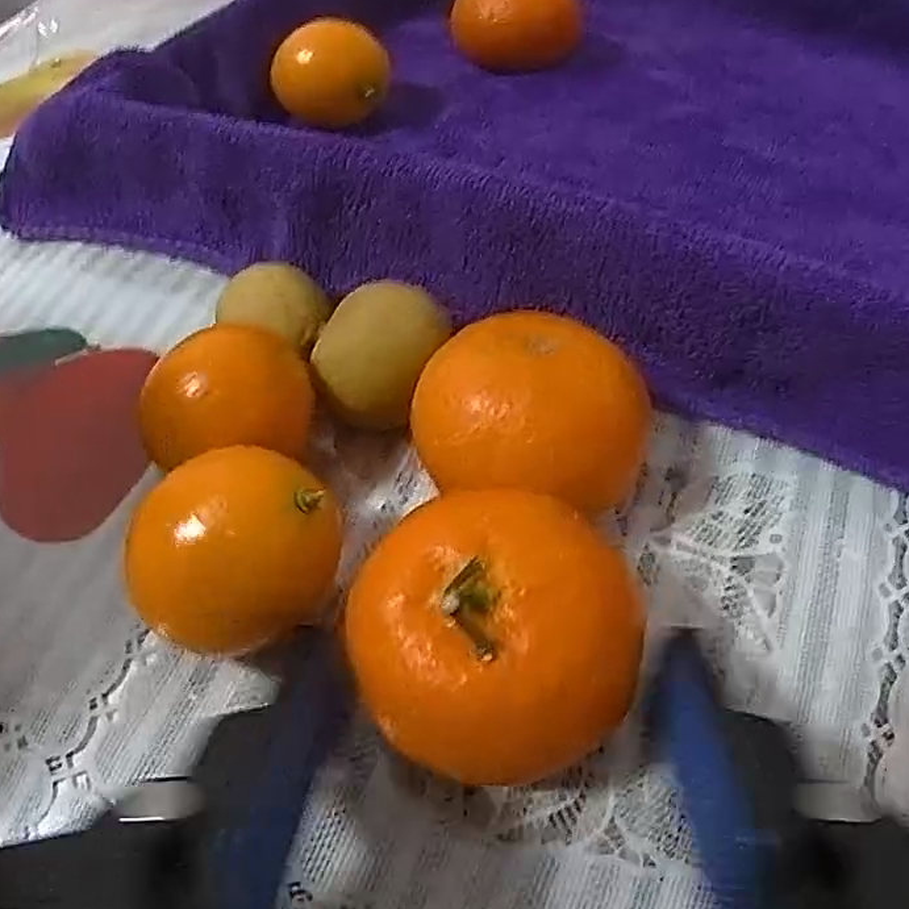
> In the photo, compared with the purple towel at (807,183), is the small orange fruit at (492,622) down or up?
down
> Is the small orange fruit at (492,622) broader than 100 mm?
No
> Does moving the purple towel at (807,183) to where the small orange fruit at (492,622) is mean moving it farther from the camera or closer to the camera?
closer
